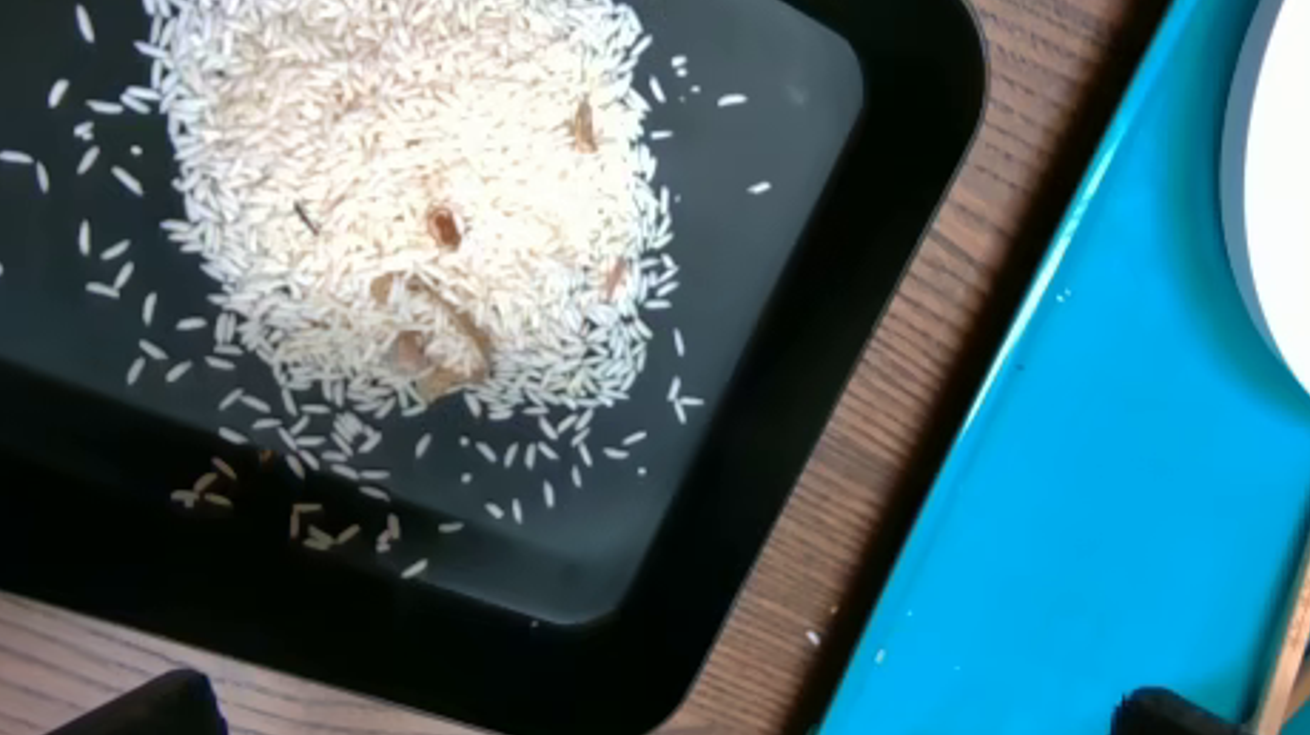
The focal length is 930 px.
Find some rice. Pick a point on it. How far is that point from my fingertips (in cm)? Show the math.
Where the fingertips would meet: pixel (660, 722), depth ≈ 9.5 cm
Rice: pixel (422, 226), depth ≈ 20.8 cm
Forward = object depth − fingertip depth = 20.8 − 9.5 = 11.3 cm
Right of the fingertips ≈ -5.5 cm
Down from the fingertips ≈ -7.1 cm
Straight-line distance = √(forward² + right² + down²) = √(11.3² + (-5.5)² + (-7.1)²) = 14.4 cm
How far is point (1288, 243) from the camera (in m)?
0.246
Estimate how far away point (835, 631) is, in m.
0.266
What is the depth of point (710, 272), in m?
0.226
